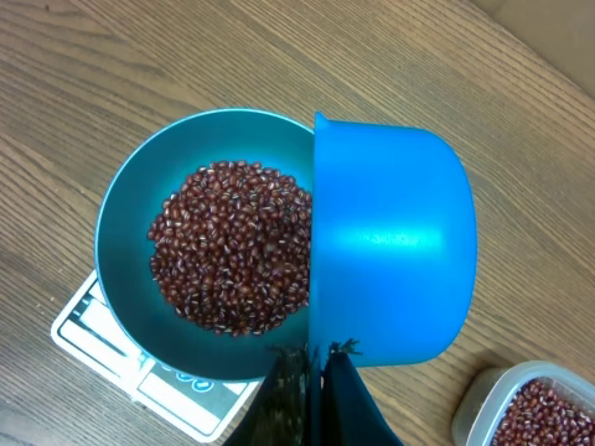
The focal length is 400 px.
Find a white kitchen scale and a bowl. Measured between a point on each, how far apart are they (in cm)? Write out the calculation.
White kitchen scale: at (198, 403), depth ≈ 30.7 cm
Bowl: at (229, 134), depth ≈ 27.4 cm
Gap in the image plane ≈ 20.2 cm
Depth gap = 30.7 - 27.4 = 3.3 cm
Distance = sqrt(gap in the image plane^2 + depth gap^2) = sqrt(20.2^2 + 3.3^2) = 20.5 cm
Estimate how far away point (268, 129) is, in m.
0.270
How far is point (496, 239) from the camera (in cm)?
38.3
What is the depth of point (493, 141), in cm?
39.5
